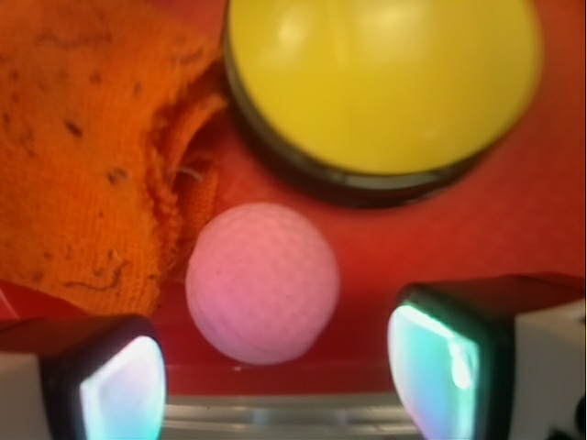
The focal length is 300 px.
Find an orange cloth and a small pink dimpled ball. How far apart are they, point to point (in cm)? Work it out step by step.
Orange cloth: at (82, 146), depth ~ 7.0 cm
Small pink dimpled ball: at (263, 281), depth ~ 6.9 cm
Offset in the image plane ~ 5.4 cm
Depth offset = 7.0 - 6.9 = 0.1 cm
Straight-line distance = sqrt(offset in the image plane**2 + depth offset**2) = sqrt(5.4**2 + 0.1**2) = 5.4 cm
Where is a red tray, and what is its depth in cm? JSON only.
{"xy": [476, 238], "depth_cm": 9.4}
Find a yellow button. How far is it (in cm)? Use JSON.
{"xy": [380, 78], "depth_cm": 6.4}
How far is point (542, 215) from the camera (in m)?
0.09
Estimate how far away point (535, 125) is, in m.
0.09
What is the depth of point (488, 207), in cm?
9.3
